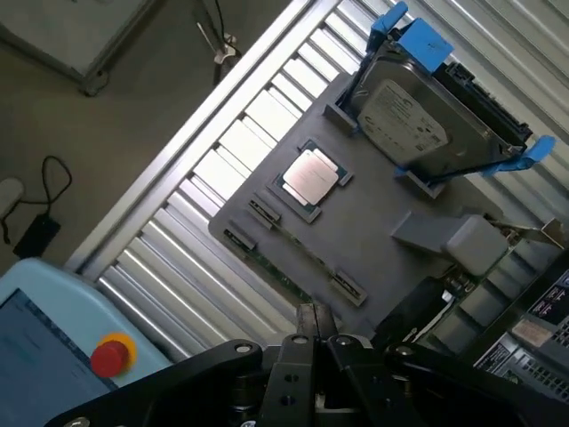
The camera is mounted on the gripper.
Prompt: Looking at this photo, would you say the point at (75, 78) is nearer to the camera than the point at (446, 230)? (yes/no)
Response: no

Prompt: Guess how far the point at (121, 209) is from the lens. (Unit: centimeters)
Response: 35.8 cm

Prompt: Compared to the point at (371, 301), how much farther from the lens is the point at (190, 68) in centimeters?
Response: 84.1 cm

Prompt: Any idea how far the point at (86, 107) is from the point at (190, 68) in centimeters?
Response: 39.1 cm

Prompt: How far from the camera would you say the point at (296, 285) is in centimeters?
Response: 34.9 cm

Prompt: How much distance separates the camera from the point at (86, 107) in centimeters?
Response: 121.0 cm

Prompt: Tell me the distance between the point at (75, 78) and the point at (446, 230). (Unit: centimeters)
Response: 122.5 cm

